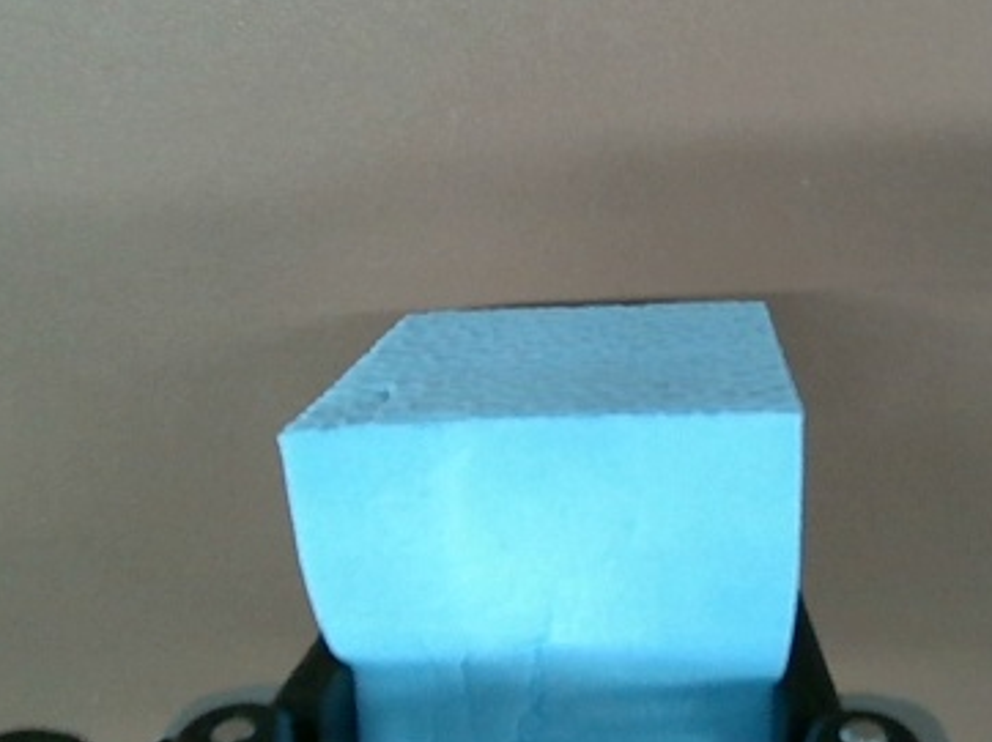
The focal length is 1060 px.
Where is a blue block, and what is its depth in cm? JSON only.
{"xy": [546, 496], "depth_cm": 12.0}
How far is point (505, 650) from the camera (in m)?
0.124
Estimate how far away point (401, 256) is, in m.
0.199
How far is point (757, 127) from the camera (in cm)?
19.3
